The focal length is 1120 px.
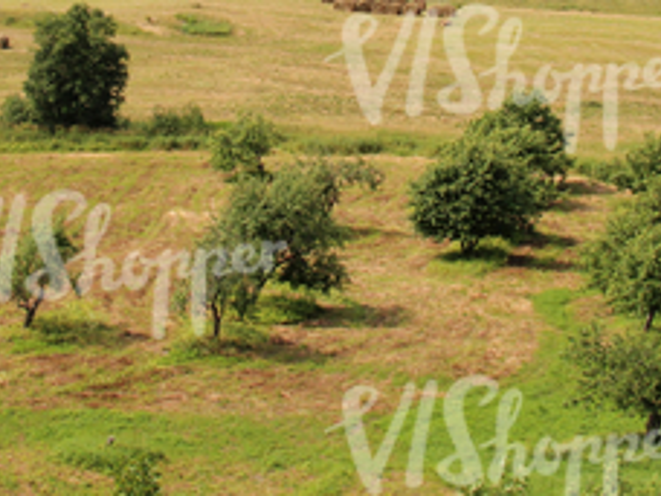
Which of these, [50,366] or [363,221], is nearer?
[50,366]

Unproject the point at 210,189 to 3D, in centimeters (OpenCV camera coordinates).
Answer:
(-671, -328, 6445)

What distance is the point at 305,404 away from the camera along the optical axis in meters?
37.4

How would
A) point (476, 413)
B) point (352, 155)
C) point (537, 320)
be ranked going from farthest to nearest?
point (352, 155), point (537, 320), point (476, 413)

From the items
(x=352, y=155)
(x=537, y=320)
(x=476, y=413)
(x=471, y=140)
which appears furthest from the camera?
(x=352, y=155)

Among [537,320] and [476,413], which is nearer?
[476,413]

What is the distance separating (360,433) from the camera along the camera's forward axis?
35356mm

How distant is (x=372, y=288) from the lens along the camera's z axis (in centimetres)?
4949

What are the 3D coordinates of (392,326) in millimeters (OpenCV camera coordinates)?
(2525, 3121, 44657)

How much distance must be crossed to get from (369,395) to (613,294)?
35.6ft

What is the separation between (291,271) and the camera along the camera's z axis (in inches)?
1760

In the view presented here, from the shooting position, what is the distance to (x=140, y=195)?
6312cm

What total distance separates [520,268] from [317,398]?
57.7 feet

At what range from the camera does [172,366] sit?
40369 millimetres

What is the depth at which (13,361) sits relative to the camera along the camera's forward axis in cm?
4051

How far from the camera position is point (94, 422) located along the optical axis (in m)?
35.9

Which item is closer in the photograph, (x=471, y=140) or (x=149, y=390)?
(x=149, y=390)

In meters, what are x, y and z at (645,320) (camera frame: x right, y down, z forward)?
(12.50, 2.88, 43.54)

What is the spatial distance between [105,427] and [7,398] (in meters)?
4.05

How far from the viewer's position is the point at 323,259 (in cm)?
4493

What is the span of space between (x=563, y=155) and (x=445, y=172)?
42.7ft

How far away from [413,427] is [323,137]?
41.9 metres

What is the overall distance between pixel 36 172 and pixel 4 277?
77.8ft
